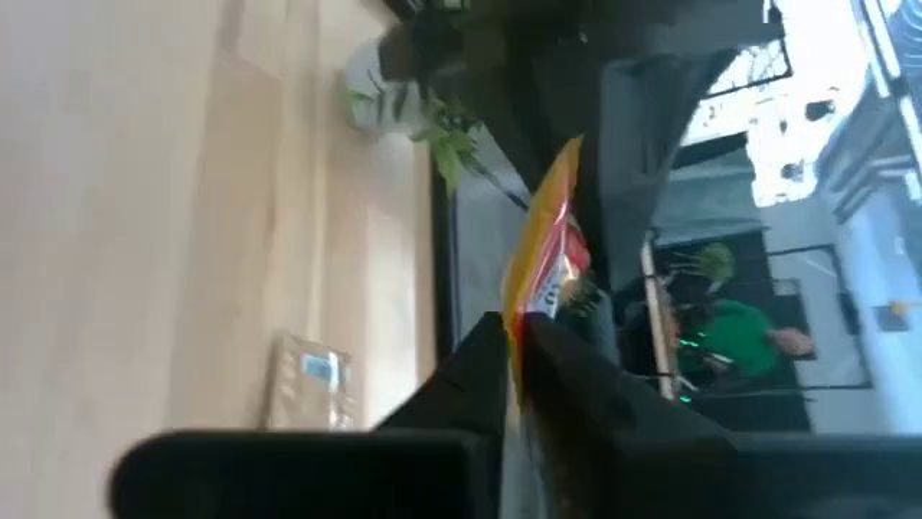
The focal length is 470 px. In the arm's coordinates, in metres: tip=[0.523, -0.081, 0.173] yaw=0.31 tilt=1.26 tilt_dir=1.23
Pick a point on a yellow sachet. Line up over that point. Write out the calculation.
Yellow sachet: pixel (548, 238)
Going straight down, the gripper lands at: (87, 405)
Gap right in the image ≈ -0.003 m
Gap up in the image ≈ 0.022 m
Image right, in the arm's axes = (cos(yaw), sin(yaw)) = (cos(0.31), sin(0.31)) = (0.952, 0.305)
Image up, in the arm's axes = (-sin(yaw), cos(yaw)) = (-0.305, 0.952)
Move = gap right × image right + gap up × image up = -0.003 × (0.952, 0.305) + 0.022 × (-0.305, 0.952) = (-0.010, 0.020) m
Goal = tip + move = (0.523, -0.081) + (-0.010, 0.020) = (0.513, -0.061) m
Length of the move = √((-0.010)² + 0.020²) = 0.022 m
Lined up already (within 0.02 m)? 0.022 ≥ 0.02, so no
